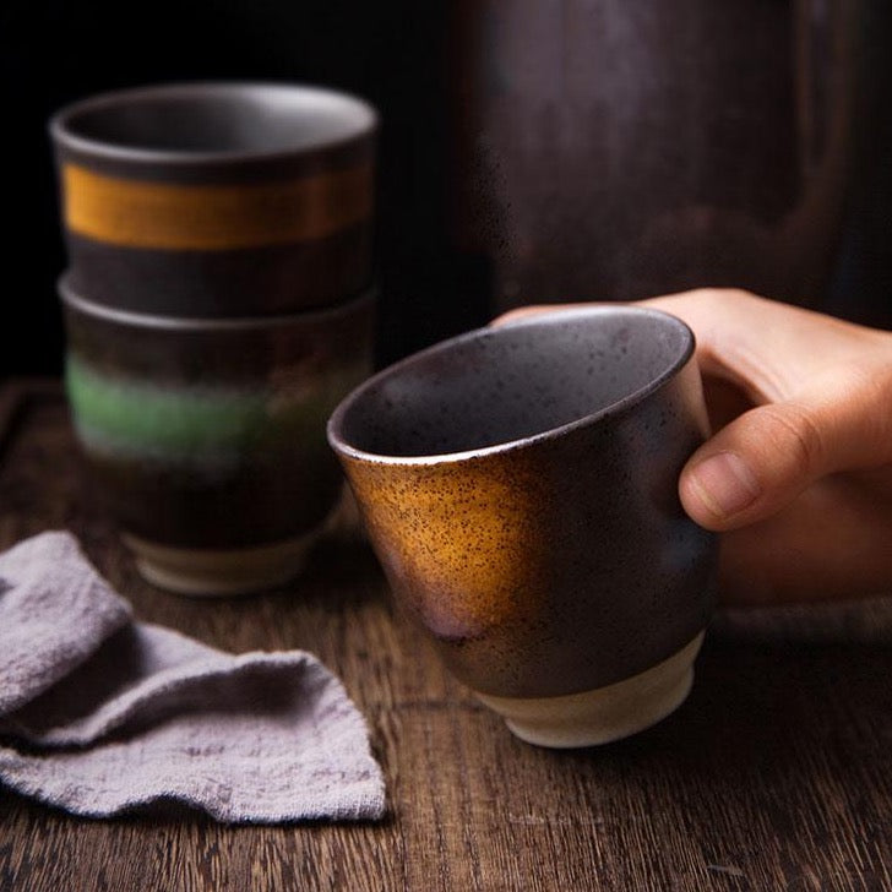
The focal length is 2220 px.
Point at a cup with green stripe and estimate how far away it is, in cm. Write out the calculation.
Pixel: (215, 433)
Edge pixels: (70, 278), (295, 575)
Apparent span = √((295 - 70)² + (575 - 278)²) = 373 px
True span ≈ 8.8 cm
Distance from the camera = focal length · true span / apparent span = 2220 · 8.8 / 373 = 52.4 cm
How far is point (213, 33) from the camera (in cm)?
65.5
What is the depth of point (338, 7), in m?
0.650
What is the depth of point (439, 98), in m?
0.654
